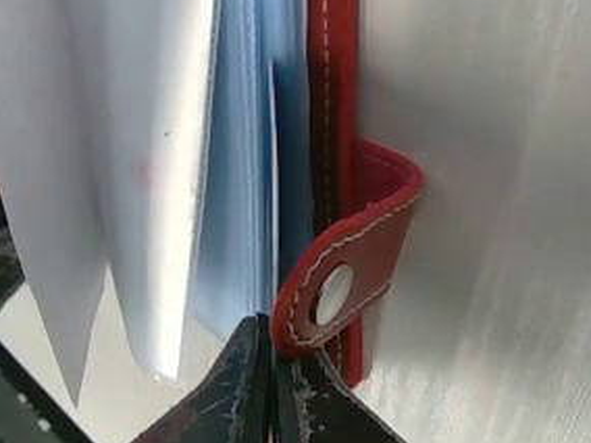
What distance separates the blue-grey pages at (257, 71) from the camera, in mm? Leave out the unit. 142
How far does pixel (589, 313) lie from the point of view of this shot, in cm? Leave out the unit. 12.9
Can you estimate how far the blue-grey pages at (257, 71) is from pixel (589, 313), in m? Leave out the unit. 0.068
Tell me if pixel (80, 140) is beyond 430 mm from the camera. no
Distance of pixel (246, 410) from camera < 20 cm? yes
